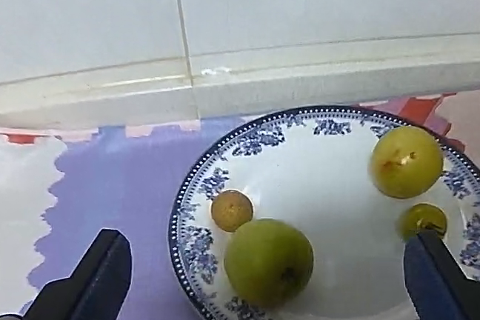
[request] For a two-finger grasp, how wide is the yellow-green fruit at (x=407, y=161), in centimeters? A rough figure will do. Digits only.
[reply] 5
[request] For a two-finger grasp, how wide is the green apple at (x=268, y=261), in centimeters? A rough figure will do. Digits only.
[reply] 5
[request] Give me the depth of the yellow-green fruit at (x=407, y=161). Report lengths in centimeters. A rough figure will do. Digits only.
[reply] 28
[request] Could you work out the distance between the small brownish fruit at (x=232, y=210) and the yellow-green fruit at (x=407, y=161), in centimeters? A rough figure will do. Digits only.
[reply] 12
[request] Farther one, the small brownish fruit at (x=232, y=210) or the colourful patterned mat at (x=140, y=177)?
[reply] colourful patterned mat
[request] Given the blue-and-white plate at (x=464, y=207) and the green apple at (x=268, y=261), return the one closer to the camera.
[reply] green apple
